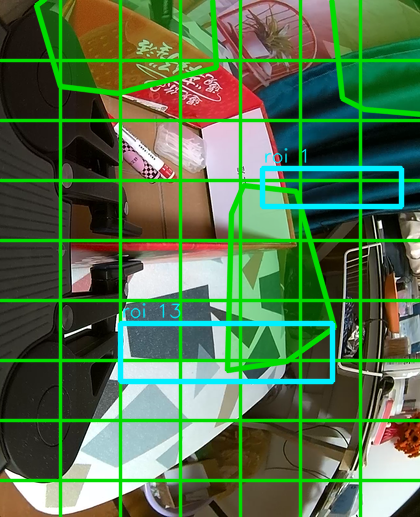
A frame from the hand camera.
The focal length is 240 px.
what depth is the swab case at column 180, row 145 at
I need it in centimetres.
roughly 31.3 cm
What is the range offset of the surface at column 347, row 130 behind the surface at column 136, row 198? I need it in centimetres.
roughly 15.5 cm
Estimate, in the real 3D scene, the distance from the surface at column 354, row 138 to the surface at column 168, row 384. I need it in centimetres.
roughly 62.1 cm
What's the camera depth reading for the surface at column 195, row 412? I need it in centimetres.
roughly 28.8 cm
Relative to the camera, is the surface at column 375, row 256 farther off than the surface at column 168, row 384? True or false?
true
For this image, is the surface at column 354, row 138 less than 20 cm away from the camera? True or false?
false
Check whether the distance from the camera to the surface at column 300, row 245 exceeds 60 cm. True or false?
true
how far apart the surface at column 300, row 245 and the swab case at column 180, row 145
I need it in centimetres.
roughly 80.2 cm
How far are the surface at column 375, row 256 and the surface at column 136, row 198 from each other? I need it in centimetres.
roughly 60.1 cm
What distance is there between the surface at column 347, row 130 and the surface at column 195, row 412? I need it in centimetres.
roughly 62.8 cm
